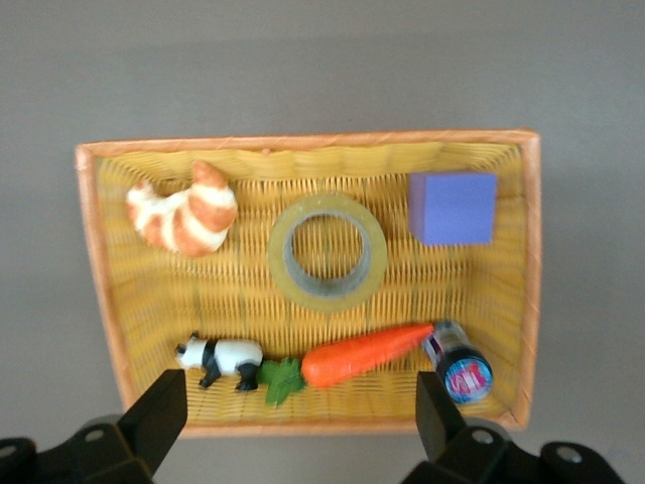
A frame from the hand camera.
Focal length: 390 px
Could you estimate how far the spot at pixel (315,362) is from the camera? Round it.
0.40 meters
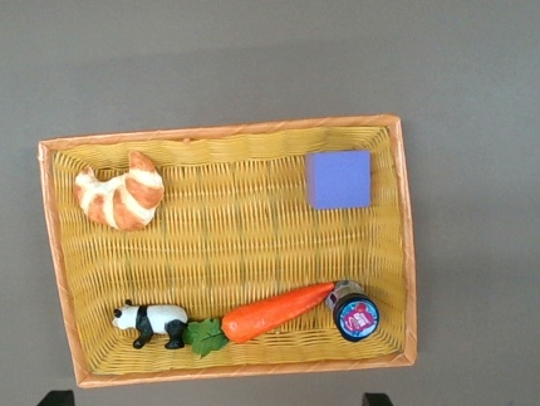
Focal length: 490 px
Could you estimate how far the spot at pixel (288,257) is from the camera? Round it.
0.60 meters
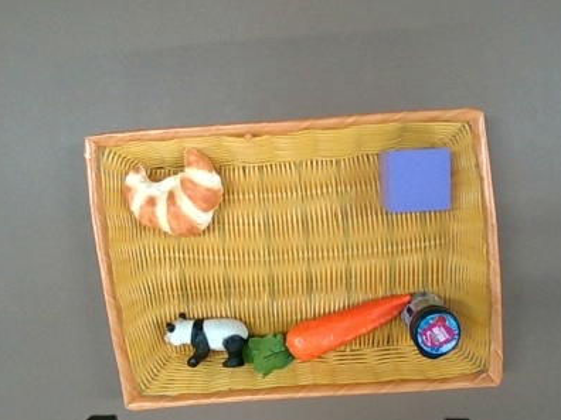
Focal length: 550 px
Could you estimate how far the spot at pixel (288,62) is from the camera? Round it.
0.60 meters
